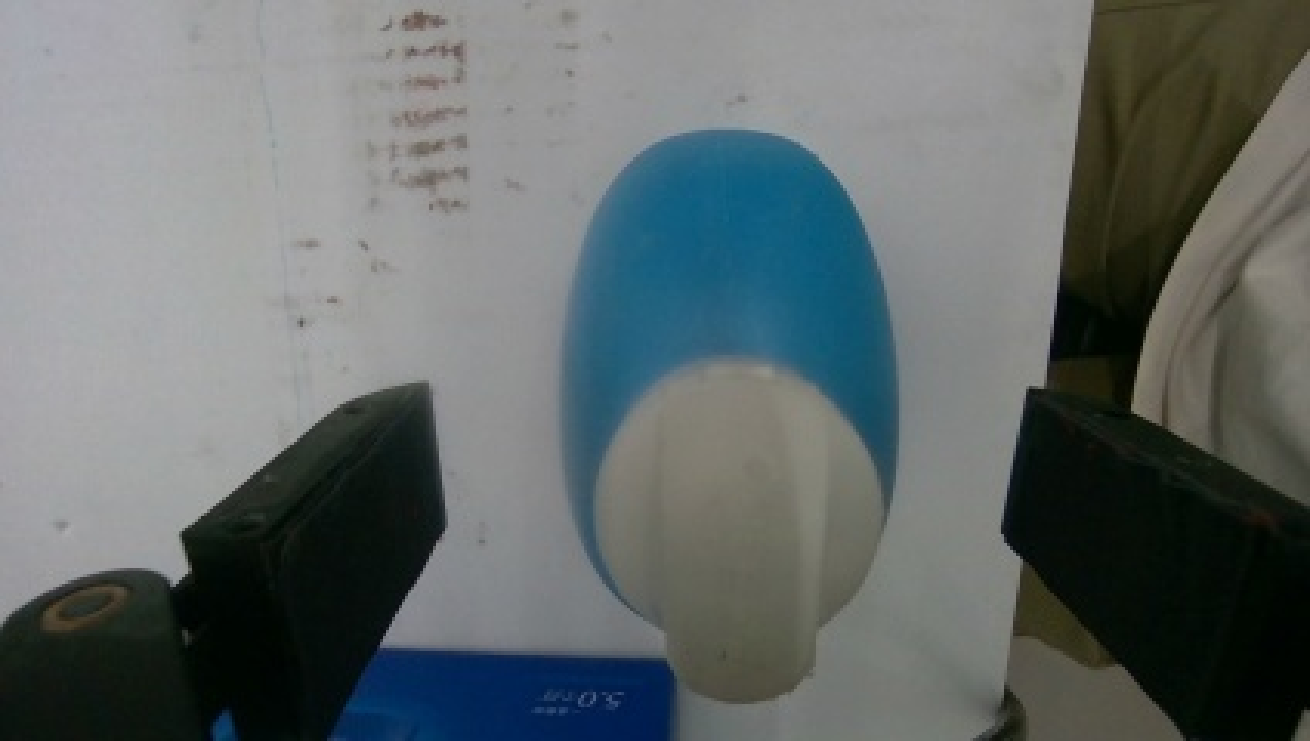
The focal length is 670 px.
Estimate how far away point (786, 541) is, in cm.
6.7
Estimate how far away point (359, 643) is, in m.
0.076
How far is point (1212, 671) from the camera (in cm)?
6.4
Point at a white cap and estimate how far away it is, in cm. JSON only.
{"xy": [739, 492], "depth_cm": 6.8}
